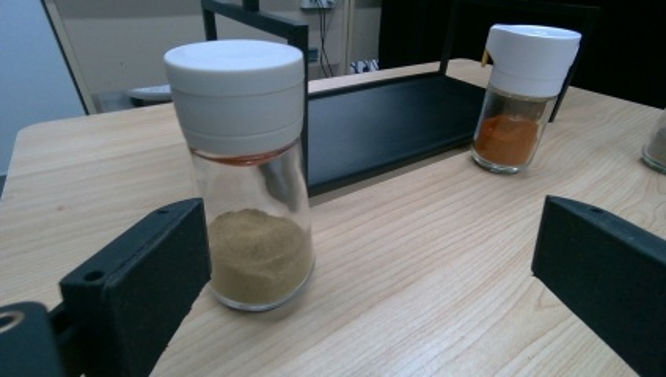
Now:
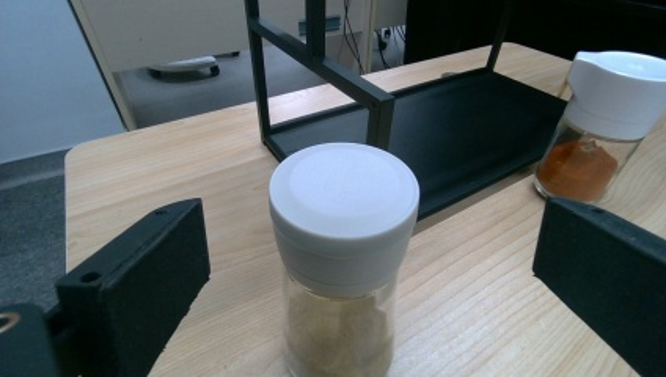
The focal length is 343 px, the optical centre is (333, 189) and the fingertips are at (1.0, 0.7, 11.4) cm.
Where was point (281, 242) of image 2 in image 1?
[177, 104]
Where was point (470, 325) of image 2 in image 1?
[396, 259]
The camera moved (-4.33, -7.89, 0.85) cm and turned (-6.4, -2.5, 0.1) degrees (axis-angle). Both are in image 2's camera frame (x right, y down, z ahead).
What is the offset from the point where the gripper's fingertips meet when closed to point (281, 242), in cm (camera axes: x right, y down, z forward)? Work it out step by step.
In image 1: (177, 104)
Lens distortion: small
Corrected for the turn = (177, 104) rotated by (6.4, 2.5, -0.1) degrees = (190, 64)
Parallax in y = 64 - 242 = -178 px
Pixels from centre = 64 - 189 = -125 px
Depth = (focal length * move down - pixels from centre * move ahead) / parallax = (343 * (-7.89) - (-125) * 0.85) / (-178) = (-2706.27 - (-106.25)) / (-178) = -2600.02 / (-178) = 14.6 cm
Right of the camera = (x - centre x) * depth / focal length = (281 - 333) * 14.6 / 343 = -2.2 cm
Down from the camera = (y - centre y) * depth / focal length = (242 - 189) * 14.6 / 343 = 2.3 cm
Offset = (right, down, depth) - fingertips = (-2.2, 2.3, 14.6) - (1.0, 0.7, 11.4) = (-3.2, 1.6, 3.2) cm
Would the fingertips close on that exact spot? no
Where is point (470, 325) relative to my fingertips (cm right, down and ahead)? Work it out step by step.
In image 1: (396, 259)
Lens distortion: small
Corrected for the turn = (396, 259) rotated by (6.4, 2.5, -0.1) degrees = (411, 220)
Parallax in y = 220 - 325 = -105 px
Pixels from centre = 220 - 189 = 31 px
Depth = (focal length * move down - pixels from centre * move ahead) / parallax = (343 * (-7.89) - 31 * 0.85) / (-105) = (-2706.27 - 26.35) / (-105) = -2732.62 / (-105) = 26.0 cm
Right of the camera ~ 10.6 cm
Down from the camera ~ 10.5 cm
Offset = (right, down, depth) - fingertips = (10.6, 10.5, 26.0) - (1.0, 0.7, 11.4) = (9.6, 9.8, 14.6) cm
Would the fingertips close on that exact spot? no
